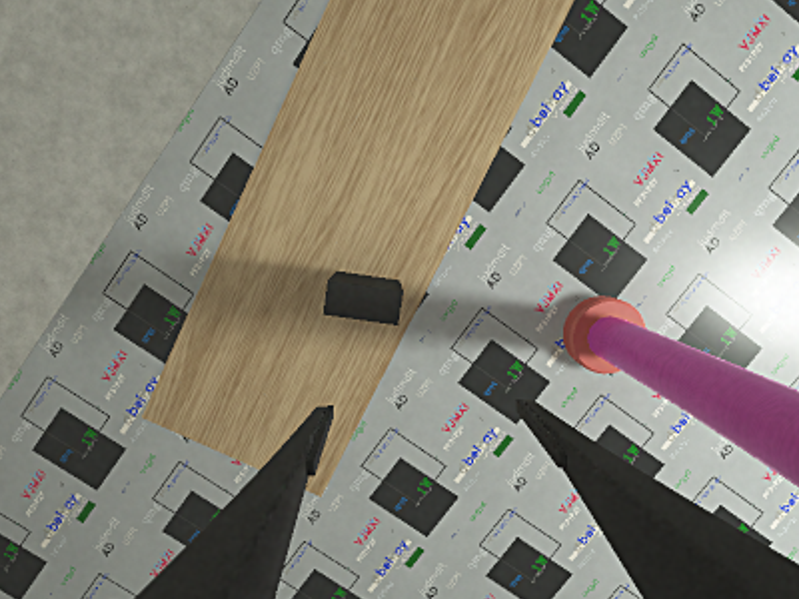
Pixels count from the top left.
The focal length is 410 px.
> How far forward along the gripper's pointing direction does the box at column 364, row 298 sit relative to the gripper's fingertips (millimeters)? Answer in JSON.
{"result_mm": 261}
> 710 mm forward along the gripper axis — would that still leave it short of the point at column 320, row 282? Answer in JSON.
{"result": false}
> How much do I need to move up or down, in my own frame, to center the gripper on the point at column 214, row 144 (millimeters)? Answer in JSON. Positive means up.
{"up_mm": 164}
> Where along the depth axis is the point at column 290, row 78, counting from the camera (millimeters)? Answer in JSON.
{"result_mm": 459}
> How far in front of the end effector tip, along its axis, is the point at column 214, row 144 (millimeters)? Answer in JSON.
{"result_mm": 337}
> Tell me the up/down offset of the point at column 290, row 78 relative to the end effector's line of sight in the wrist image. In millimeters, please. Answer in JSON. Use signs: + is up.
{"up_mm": 236}
